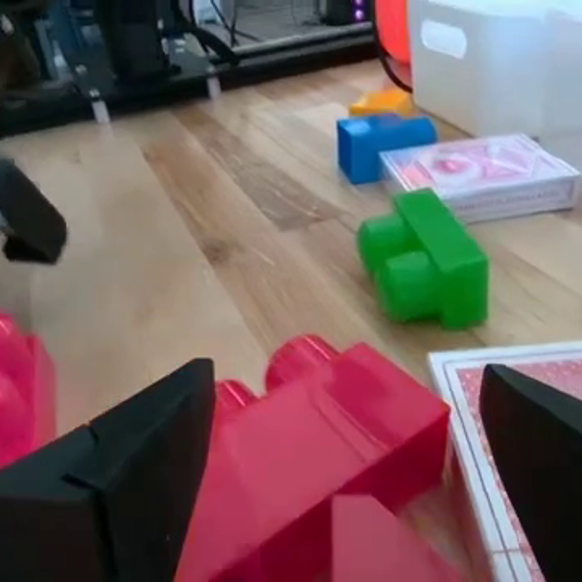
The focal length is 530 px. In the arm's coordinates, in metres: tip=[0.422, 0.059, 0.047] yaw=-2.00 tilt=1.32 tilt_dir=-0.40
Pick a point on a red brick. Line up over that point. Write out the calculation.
Red brick: pixel (324, 445)
Where the gripper would land: (359, 478)
Gap right in the image ≈ -0.008 m
Gap up in the image ≈ 0.010 m
Image right, in the arm's axes = (cos(yaw), sin(yaw)) = (cos(-2.00), sin(-2.00)) = (-0.416, -0.909)
Image up, in the arm's axes = (-sin(yaw), cos(yaw)) = (0.909, -0.416)
Move = gap right * image right + gap up * image up = -0.008 * (-0.416, -0.909) + 0.010 * (0.909, -0.416) = (0.012, 0.003) m
Target = tip + move = (0.422, 0.059) + (0.012, 0.003) = (0.434, 0.062) m
Length of the move = sqrt(0.012^2 + 0.003^2) = 0.012 m
Lined up before moving (within 0.02 m)? 0.012 < 0.02, so yes
